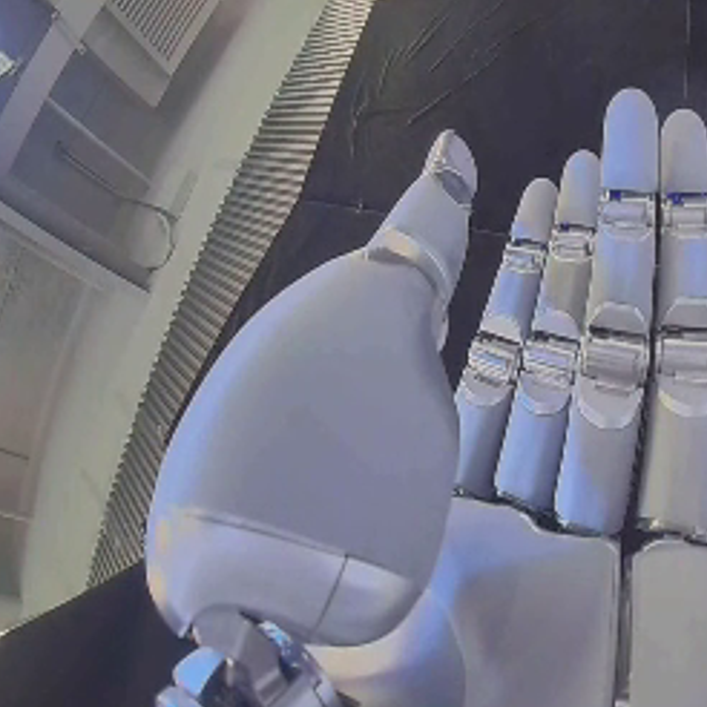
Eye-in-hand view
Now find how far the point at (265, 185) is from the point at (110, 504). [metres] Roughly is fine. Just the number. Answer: 1.2
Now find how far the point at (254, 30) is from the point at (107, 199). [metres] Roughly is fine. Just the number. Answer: 1.1
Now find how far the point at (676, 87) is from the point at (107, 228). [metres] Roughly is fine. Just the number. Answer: 2.5
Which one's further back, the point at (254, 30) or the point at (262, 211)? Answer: point at (254, 30)
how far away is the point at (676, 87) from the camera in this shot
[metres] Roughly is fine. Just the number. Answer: 0.6
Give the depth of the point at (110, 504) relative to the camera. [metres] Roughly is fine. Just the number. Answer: 1.5
